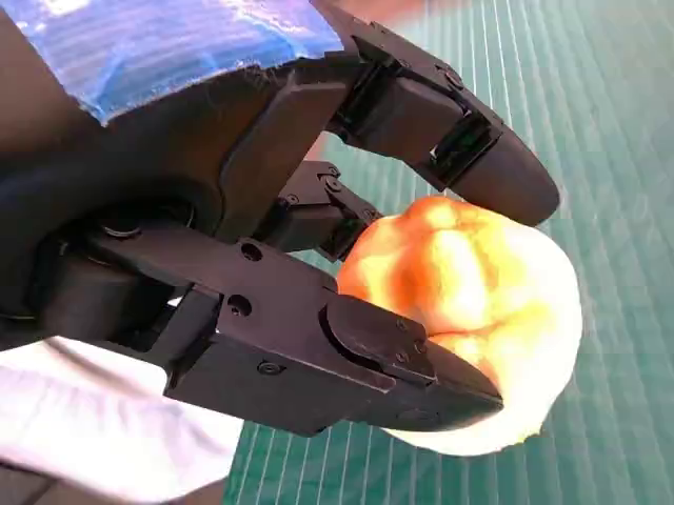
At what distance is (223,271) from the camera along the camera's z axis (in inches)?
2.60

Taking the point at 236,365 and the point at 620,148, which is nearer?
the point at 236,365

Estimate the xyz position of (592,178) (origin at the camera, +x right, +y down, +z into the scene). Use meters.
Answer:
(0.139, -0.042, 0.222)

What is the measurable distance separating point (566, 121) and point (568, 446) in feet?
0.64

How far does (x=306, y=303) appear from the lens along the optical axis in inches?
2.88

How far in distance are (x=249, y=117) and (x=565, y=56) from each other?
1.045ft

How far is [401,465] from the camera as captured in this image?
0.560ft

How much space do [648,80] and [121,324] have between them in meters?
0.31

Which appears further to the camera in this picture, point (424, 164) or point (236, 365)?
point (424, 164)

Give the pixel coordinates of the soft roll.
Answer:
[474,305]

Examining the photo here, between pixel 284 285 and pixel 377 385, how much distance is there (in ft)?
0.08

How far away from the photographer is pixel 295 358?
0.214 ft

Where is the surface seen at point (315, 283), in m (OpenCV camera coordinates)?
(-0.004, 0.005, 0.077)

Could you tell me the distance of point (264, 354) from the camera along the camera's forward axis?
0.209 feet

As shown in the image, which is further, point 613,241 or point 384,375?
point 613,241

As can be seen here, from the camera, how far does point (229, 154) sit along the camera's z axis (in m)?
0.07

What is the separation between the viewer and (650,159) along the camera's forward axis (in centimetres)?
21.5

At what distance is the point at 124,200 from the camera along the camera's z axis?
2.34 inches
